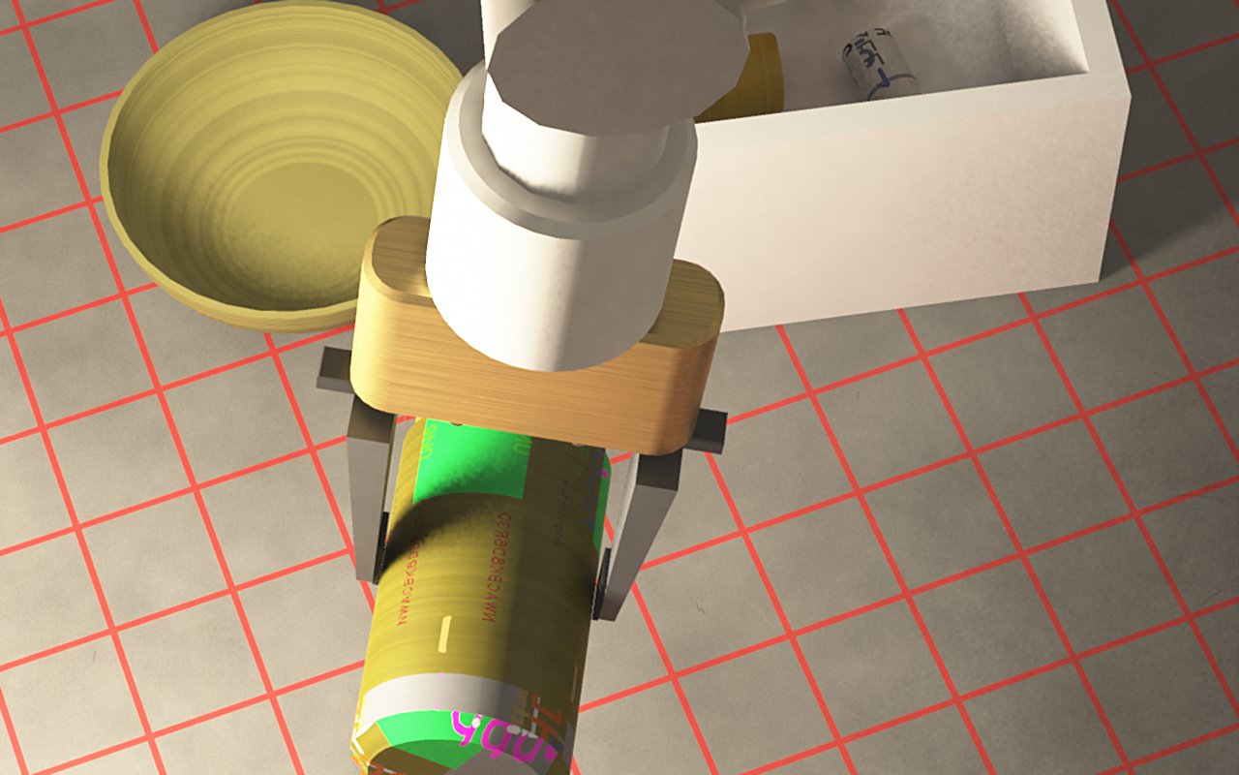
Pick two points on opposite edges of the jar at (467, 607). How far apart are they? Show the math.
Real span ≈ 6.3 cm
Endpoints: (377, 593), (589, 628)
Span in the image = √((589 − 377)² + (628 − 593)²) = 215 px
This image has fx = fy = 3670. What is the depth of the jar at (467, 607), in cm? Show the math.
Distance = focal length × real span / span in the image = 3670 × 6.3 / 215 = 107.5 cm
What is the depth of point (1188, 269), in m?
1.39
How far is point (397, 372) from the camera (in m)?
0.98
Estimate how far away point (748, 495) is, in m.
1.34
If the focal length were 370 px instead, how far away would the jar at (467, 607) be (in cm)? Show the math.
Distance = focal length × real span / span in the image = 370 × 6.3 / 215 = 10.8 cm
